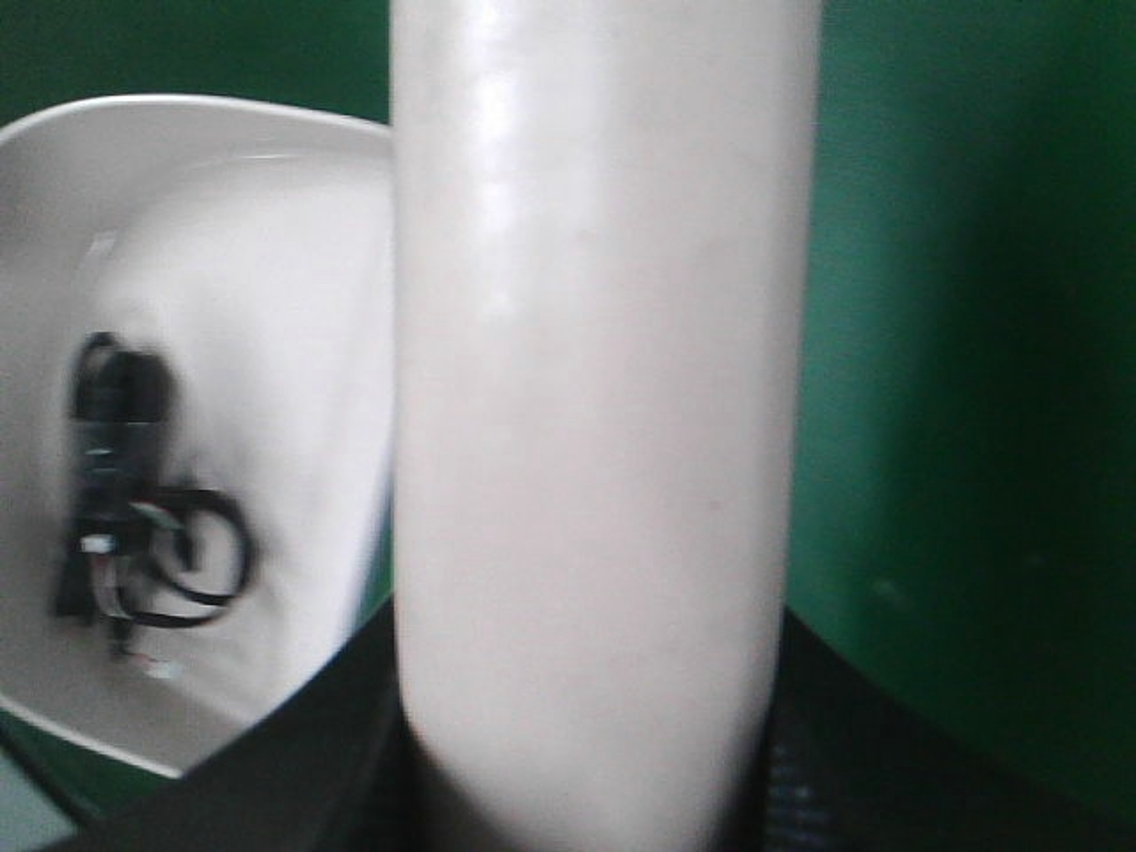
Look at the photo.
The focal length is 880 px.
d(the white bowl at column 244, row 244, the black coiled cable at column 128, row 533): 108 millimeters.
